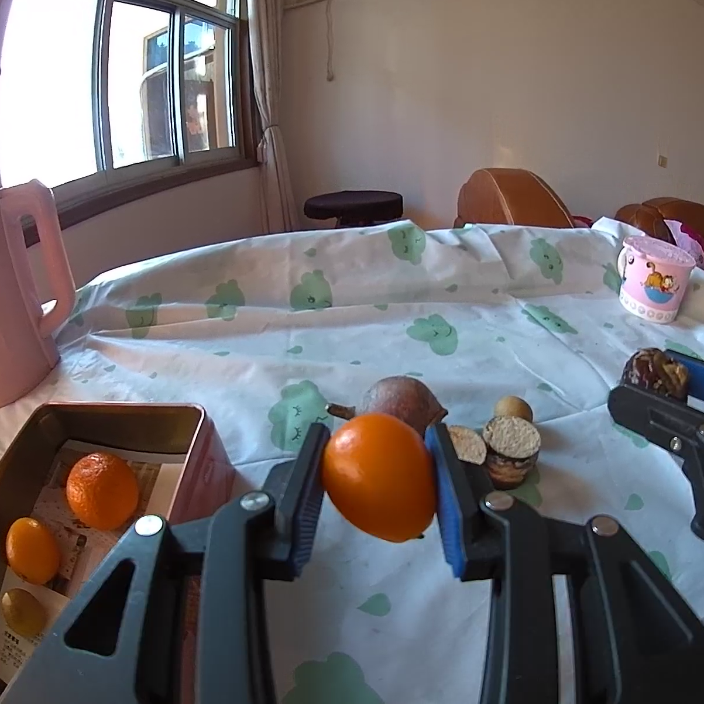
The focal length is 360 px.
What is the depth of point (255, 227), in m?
2.10
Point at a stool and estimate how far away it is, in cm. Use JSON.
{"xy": [353, 208], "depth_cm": 190.3}
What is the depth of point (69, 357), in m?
0.29
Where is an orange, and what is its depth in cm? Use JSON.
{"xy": [375, 462], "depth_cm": 9.2}
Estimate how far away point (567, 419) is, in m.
0.22
